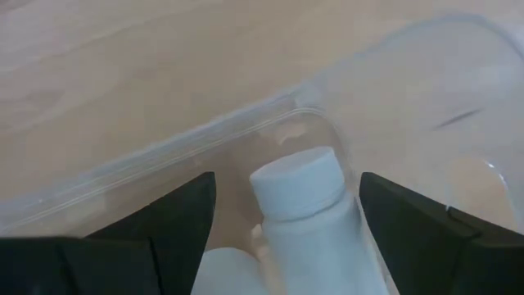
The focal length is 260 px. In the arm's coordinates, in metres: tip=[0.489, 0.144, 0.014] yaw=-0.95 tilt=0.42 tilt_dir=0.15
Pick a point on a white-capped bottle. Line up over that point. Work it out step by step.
White-capped bottle: pixel (299, 204)
Spot straight below the gripper: (288, 190)
Offset right in the image ~ 0.003 m
Offset up in the image ~ -0.005 m
Image right, in the arm's axes = (cos(yaw), sin(yaw)) = (cos(-0.95), sin(-0.95)) = (0.582, -0.813)
Image up, in the arm's axes = (-sin(yaw), cos(yaw)) = (0.813, 0.582)
Move = offset right * image right + offset up * image up = 0.003 * (0.582, -0.813) + (-0.005) * (0.813, 0.582) = (-0.002, -0.005) m
New position = tip + move = (0.489, 0.144) + (-0.002, -0.005) = (0.487, 0.139) m
Length of the move = sqrt((-0.002)**2 + (-0.005)**2) = 0.005 m
Lined up before the move (within 0.02 m)? 0.005 < 0.02, so yes
